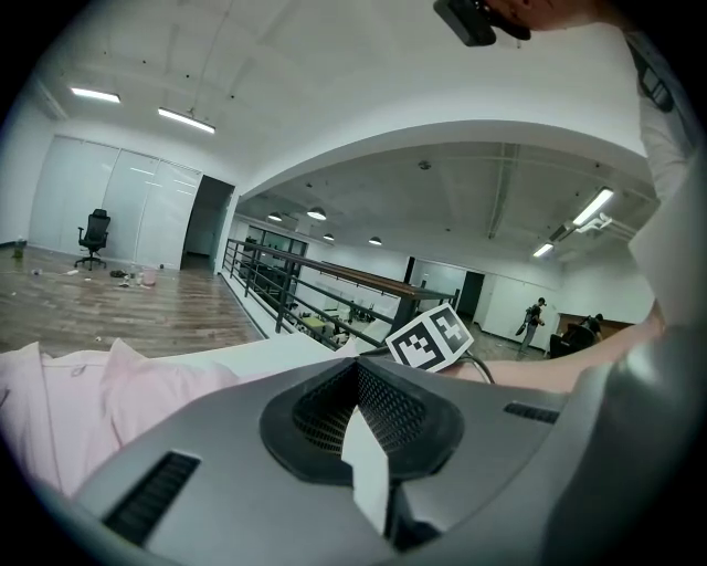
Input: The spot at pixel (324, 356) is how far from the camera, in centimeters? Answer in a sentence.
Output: In camera coordinates, the spot at pixel (324, 356) has a depth of 53.8 cm.
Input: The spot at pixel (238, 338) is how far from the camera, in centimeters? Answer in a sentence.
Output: In camera coordinates, the spot at pixel (238, 338) has a depth of 173.4 cm.
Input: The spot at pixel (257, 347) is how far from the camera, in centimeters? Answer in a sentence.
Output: In camera coordinates, the spot at pixel (257, 347) has a depth of 43.9 cm.
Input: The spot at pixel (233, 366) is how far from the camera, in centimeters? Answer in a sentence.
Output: In camera coordinates, the spot at pixel (233, 366) has a depth of 31.9 cm.
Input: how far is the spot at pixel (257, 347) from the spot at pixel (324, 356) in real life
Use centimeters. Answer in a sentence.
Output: Measured in 3D, the distance from the spot at pixel (324, 356) to the spot at pixel (257, 347) is 21.9 cm.
